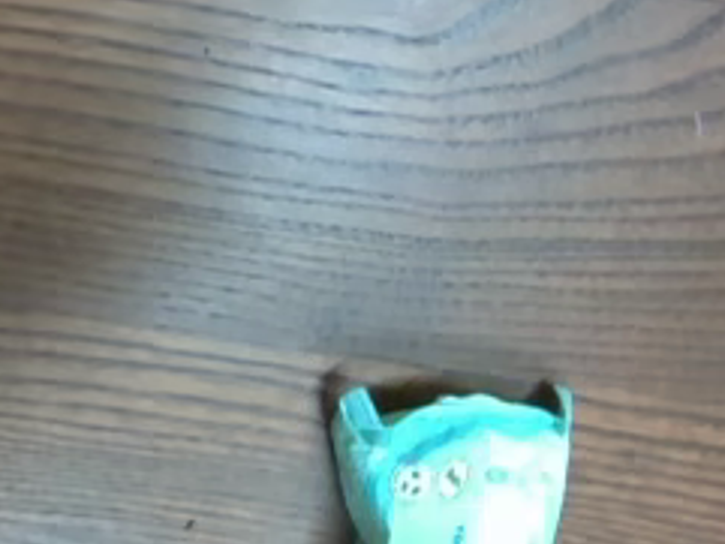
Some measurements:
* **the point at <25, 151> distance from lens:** 27 cm
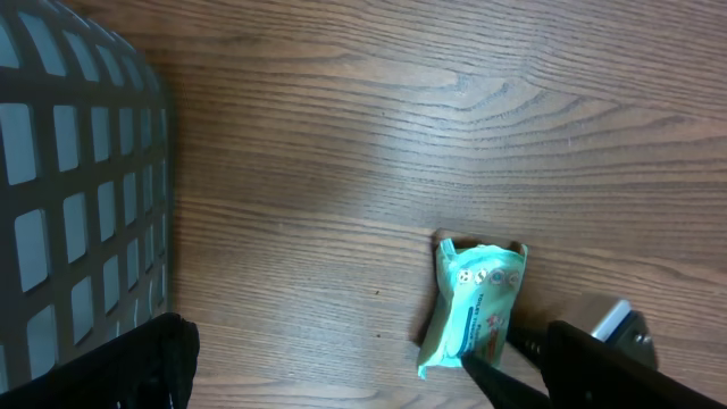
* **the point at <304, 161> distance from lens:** 28 cm
